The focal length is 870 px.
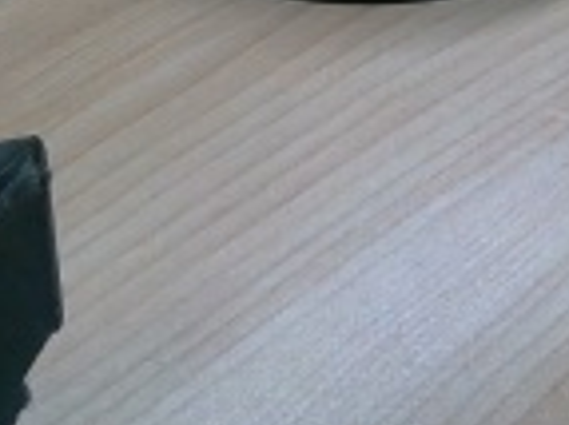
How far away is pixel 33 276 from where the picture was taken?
91 mm

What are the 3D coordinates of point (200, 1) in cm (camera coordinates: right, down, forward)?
(-2.2, -5.7, 22.9)

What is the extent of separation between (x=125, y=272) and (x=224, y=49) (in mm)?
69

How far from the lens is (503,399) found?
0.152 meters

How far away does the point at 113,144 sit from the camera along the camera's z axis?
0.197 metres

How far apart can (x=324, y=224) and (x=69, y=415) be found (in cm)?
6.0

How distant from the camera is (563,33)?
8.43 inches

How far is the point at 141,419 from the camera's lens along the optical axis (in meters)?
0.155

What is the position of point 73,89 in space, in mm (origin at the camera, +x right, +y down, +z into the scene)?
(-50, -30, 210)

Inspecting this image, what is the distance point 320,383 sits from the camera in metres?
0.157

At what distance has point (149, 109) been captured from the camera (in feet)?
0.670

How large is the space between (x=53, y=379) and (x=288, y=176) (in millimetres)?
63

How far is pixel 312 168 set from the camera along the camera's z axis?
18.9 centimetres

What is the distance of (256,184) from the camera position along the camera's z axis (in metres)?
0.187

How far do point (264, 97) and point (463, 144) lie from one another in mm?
48

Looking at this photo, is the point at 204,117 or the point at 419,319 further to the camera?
the point at 204,117

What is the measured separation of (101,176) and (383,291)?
6.8 centimetres

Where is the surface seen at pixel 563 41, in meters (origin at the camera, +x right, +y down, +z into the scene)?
(0.071, -0.043, 0.212)

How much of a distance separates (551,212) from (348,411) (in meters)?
0.061
